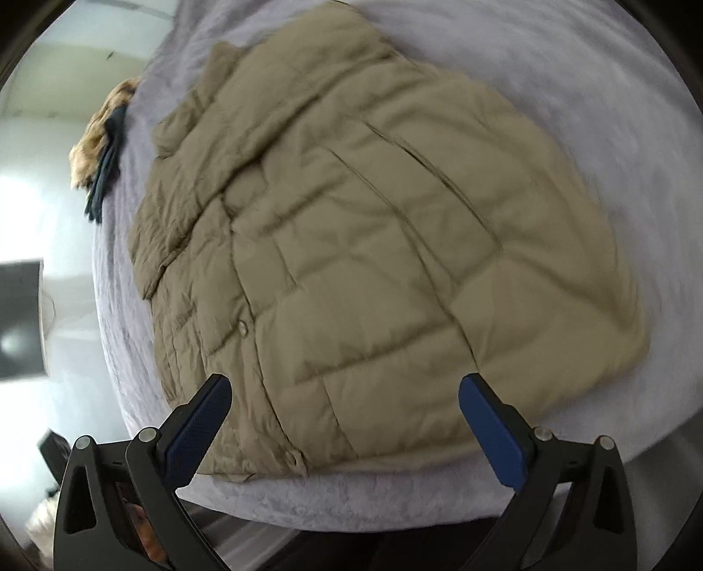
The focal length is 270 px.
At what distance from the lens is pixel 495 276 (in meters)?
0.138

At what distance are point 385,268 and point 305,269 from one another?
0.064m

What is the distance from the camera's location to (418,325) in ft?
0.520

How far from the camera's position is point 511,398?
0.416 ft

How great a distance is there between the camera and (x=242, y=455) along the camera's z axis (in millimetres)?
241

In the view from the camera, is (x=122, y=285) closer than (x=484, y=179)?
No

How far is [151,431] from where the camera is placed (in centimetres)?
6.3

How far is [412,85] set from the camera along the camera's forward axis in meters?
0.156

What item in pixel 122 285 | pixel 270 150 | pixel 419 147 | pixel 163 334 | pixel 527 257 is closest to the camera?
pixel 527 257

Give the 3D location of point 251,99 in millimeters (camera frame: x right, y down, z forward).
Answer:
(-100, -213, 216)

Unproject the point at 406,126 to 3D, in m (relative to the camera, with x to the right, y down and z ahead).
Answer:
(0.043, -0.122, 0.158)

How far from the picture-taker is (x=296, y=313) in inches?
7.93

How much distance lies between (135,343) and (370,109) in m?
0.668

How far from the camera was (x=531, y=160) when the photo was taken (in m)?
0.119

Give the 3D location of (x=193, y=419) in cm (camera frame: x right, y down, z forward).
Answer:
(-5.1, 4.0, 7.5)

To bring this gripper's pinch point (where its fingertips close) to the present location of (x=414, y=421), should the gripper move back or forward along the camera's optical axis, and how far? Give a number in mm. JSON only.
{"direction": "forward", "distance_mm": 27}

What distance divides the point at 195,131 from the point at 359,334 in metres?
0.349

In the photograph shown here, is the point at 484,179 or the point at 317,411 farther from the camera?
the point at 317,411

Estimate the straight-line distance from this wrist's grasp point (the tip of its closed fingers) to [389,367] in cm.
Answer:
4.5

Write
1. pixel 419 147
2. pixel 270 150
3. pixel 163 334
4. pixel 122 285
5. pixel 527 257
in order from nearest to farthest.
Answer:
pixel 527 257, pixel 419 147, pixel 270 150, pixel 163 334, pixel 122 285

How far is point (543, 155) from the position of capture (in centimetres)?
11.5

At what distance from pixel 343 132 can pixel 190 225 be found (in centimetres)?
22.7

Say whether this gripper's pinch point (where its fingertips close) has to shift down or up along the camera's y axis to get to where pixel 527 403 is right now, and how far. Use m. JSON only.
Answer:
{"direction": "down", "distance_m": 0.023}

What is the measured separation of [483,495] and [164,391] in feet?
1.508

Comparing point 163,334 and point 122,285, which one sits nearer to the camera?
point 163,334

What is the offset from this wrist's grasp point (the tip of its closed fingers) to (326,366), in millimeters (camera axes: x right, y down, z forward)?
(-15, 10, 56)

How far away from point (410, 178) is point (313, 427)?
188mm
